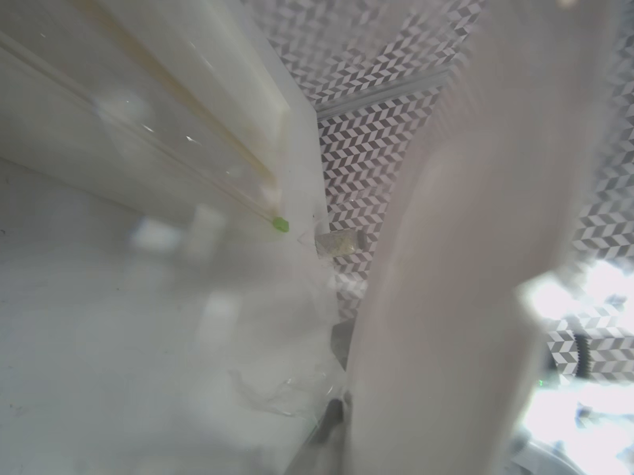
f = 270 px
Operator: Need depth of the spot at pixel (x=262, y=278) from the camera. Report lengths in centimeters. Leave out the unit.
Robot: 41.4
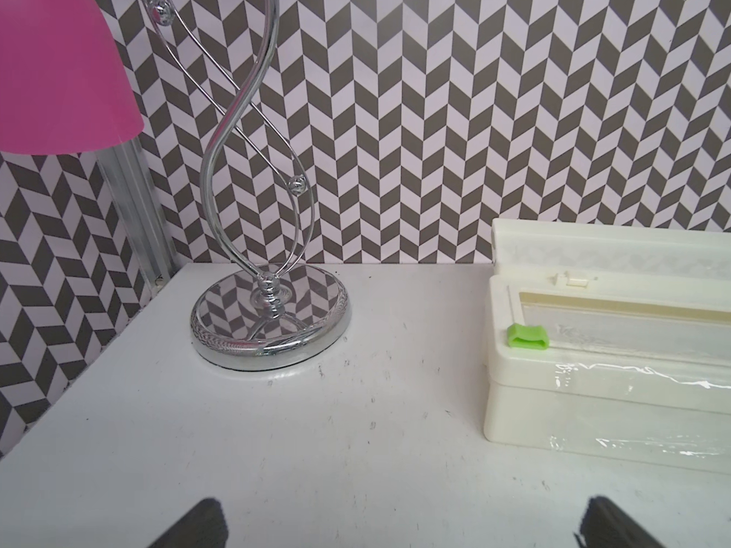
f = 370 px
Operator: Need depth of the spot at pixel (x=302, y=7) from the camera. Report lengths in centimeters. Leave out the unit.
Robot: 37.1
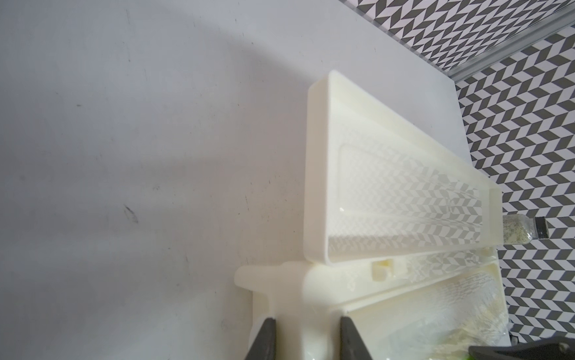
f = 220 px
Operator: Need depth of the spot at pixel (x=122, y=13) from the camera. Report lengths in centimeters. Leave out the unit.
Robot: 14.2
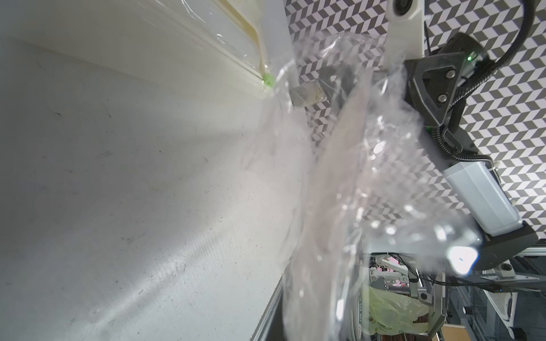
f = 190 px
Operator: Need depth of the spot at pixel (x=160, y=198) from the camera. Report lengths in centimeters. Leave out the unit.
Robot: 19.3
